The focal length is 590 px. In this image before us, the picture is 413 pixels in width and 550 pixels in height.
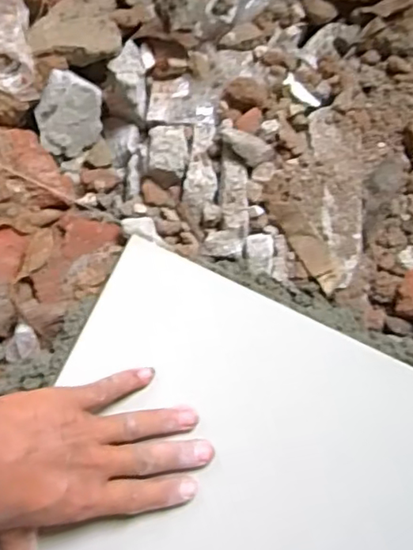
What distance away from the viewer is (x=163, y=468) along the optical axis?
1.270ft

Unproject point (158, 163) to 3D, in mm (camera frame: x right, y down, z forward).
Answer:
(-39, -90, 469)

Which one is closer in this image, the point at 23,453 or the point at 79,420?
the point at 23,453

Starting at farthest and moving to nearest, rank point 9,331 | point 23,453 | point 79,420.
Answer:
point 9,331, point 79,420, point 23,453

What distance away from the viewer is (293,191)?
470 millimetres

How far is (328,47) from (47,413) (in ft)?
1.244

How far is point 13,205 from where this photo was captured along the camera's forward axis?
1.555ft

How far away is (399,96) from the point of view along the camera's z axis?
0.485 meters

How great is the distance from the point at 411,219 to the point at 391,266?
0.044 meters

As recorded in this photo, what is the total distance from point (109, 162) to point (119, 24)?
11.6 cm

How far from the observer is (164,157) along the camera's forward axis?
0.469m

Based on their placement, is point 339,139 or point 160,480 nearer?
point 160,480

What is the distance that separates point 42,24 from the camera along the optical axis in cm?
48.0

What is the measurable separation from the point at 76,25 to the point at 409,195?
0.313m

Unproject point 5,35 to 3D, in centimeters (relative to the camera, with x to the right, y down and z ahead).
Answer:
(-15.5, -18.4, 44.3)

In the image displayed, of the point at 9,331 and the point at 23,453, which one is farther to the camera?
the point at 9,331

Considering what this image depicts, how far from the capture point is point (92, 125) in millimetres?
508

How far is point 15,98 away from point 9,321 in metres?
0.174

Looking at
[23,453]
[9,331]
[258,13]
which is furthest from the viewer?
[258,13]

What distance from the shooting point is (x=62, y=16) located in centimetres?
48.4

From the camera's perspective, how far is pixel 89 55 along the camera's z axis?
18.72 inches

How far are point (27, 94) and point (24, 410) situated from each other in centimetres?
24.6

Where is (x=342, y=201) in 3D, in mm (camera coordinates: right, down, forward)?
(109, -59, 471)
